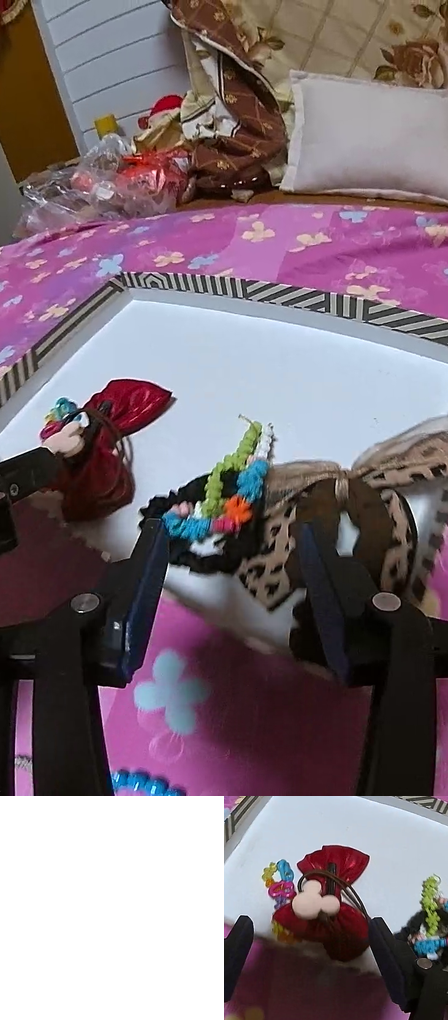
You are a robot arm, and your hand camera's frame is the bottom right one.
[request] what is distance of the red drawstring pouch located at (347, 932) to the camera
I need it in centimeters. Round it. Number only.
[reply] 17
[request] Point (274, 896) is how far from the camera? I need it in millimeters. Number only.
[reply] 177
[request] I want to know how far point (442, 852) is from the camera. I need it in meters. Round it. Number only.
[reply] 0.24
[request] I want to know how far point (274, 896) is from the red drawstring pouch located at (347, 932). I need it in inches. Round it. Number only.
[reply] 3
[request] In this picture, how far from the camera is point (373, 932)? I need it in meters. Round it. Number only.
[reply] 0.11
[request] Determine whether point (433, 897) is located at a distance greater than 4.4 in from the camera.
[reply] Yes.
